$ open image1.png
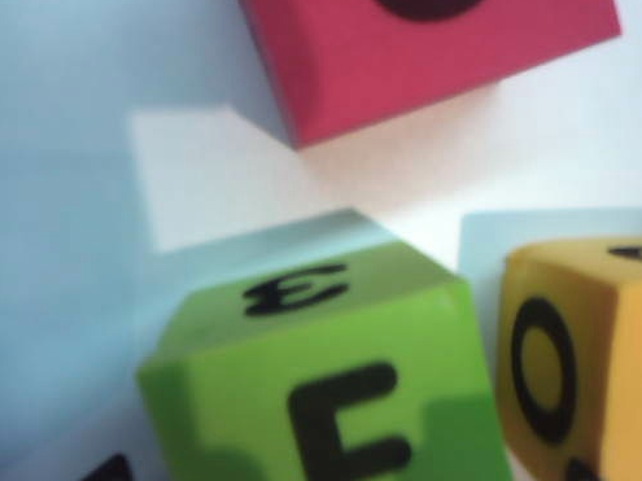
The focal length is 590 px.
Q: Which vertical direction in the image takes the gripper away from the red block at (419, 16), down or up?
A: down
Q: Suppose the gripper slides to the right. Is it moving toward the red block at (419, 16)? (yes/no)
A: yes
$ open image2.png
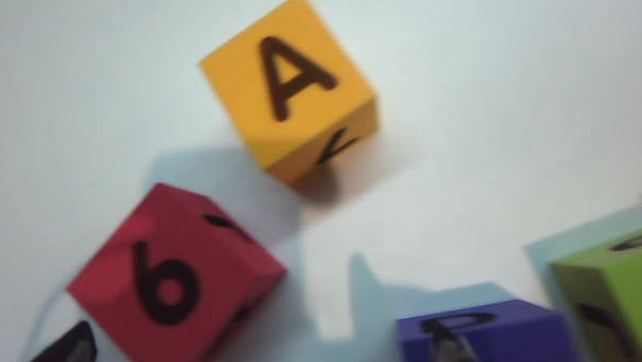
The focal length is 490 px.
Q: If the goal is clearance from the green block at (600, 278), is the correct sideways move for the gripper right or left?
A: left
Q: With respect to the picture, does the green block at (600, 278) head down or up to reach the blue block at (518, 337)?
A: down
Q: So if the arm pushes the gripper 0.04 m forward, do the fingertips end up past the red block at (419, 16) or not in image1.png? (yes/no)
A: yes
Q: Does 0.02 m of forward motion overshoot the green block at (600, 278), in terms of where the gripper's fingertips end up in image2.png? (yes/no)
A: no
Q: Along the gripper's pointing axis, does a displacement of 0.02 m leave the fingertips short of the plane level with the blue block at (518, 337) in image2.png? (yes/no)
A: yes
